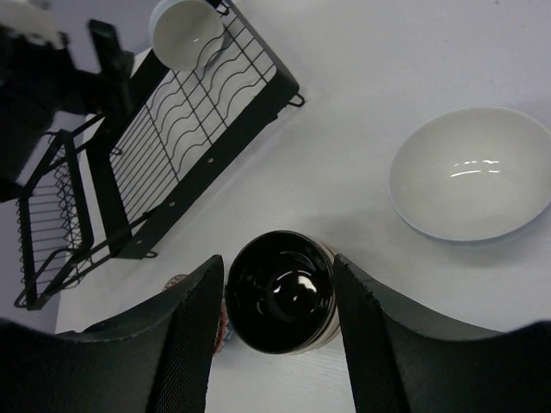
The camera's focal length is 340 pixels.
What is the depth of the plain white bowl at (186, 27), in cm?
56.2
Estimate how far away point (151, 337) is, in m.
0.064
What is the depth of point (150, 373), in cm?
6.2
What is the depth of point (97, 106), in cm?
33.6
